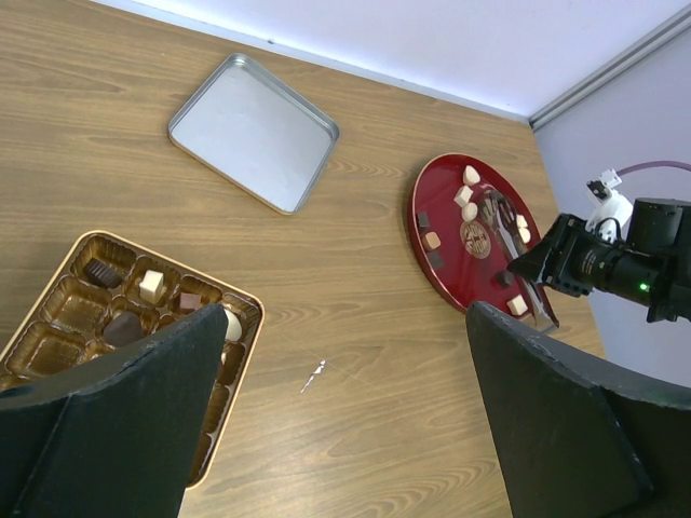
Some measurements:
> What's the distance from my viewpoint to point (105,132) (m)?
about 0.462 m
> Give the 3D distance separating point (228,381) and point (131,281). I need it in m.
about 0.133 m
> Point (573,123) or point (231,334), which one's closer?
point (231,334)
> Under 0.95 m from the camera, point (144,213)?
yep
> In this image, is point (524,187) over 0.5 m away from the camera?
yep
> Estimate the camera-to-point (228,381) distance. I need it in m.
about 0.404 m
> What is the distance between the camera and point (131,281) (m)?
about 0.399 m
